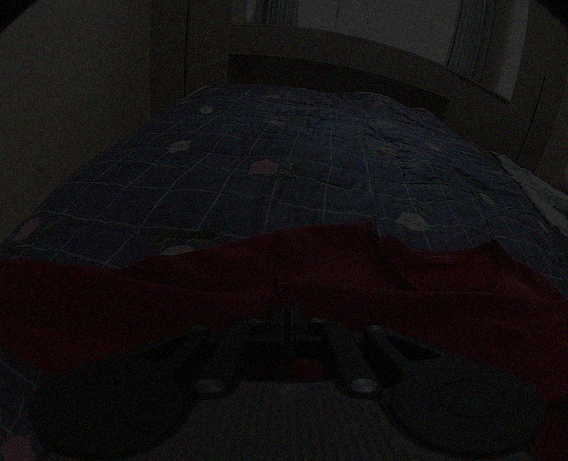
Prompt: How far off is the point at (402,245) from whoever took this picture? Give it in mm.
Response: 273 millimetres

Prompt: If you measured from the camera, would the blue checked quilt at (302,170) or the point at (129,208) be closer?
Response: the point at (129,208)

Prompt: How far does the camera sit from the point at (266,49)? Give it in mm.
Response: 1200 millimetres

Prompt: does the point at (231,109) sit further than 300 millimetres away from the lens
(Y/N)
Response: Y

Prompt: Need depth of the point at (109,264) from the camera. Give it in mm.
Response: 208 millimetres

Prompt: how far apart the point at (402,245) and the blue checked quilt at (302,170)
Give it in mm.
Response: 186 millimetres

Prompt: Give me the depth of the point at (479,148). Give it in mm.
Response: 923 millimetres

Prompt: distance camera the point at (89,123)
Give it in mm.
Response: 939 millimetres

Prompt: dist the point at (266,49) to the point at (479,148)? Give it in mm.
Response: 1244 millimetres

